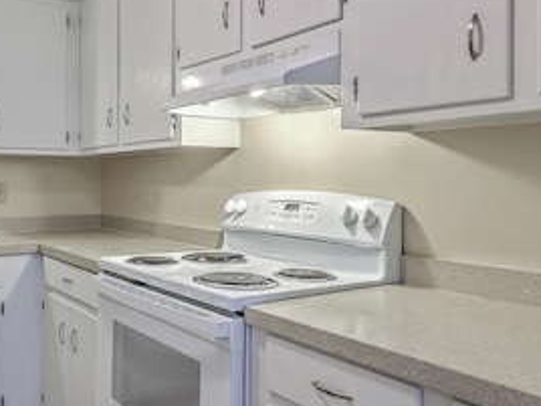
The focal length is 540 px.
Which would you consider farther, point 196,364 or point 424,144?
point 424,144

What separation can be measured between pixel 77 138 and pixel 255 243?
4.21 ft

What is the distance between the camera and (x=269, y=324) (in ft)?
4.31

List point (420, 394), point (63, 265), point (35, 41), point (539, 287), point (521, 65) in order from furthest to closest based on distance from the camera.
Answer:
point (35, 41) → point (63, 265) → point (539, 287) → point (521, 65) → point (420, 394)

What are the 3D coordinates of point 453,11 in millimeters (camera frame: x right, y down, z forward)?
(388, -436, 1358)

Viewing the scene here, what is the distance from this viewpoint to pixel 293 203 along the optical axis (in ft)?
6.62

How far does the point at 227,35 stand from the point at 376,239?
2.77ft

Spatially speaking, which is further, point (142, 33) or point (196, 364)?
point (142, 33)

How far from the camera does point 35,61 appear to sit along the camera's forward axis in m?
2.63

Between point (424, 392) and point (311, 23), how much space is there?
1.04m

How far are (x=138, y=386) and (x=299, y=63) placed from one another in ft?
3.65

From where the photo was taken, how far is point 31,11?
2603 mm

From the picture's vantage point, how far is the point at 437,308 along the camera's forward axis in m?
1.48

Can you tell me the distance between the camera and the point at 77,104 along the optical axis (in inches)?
109

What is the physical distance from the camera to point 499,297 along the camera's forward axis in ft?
5.28

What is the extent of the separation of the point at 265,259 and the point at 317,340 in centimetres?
87

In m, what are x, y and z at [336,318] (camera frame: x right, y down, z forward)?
(0.13, 0.26, 1.31)

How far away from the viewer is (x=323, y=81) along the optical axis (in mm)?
1618

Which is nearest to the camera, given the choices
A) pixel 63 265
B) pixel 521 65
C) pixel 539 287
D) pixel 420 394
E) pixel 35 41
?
pixel 420 394

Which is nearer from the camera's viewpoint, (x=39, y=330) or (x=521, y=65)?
(x=521, y=65)

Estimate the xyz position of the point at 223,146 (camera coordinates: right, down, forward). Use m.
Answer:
(-0.22, -0.24, 2.30)

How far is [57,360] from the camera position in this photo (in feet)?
7.49

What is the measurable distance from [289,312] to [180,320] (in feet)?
1.02
